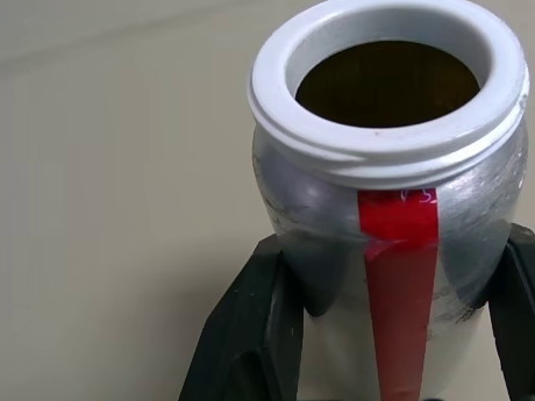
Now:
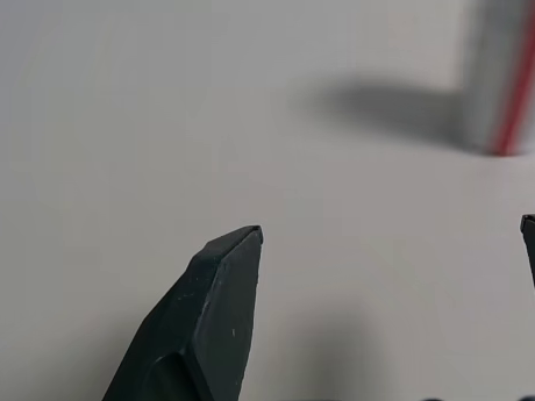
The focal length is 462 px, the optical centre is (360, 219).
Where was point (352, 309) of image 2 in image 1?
out of view
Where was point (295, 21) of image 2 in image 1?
[80, 183]
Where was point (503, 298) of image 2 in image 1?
out of view
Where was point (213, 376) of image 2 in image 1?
on the gripper
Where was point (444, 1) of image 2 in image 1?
hidden
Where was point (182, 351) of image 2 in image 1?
on the gripper
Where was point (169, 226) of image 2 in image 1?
out of view
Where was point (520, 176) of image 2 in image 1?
out of view
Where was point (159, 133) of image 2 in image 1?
out of view
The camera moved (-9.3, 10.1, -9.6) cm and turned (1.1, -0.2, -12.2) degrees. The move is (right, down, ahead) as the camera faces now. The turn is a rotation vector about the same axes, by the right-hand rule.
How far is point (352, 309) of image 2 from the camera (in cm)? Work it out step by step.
In image 1: out of view, so can't triangulate
Estimated depth ≈ 18.7 cm
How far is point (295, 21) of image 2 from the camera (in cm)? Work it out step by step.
In image 1: (80, 183)
Lens distortion: small
Corrected for the turn = (80, 183) rotated by (-1.1, 0.2, 12.2) degrees = (96, 134)
Shift in x = 96 - 295 = -199 px
Pixels from centre = 96 - 360 = -264 px
Depth = (focal length · move right - pixels from centre · move ahead) / shift = (462 · (-9.3) - (-264) · (-9.6)) / (-199) = (-4296.6 - 2534.4) / (-199) = -6831 / (-199) = 34.3 cm
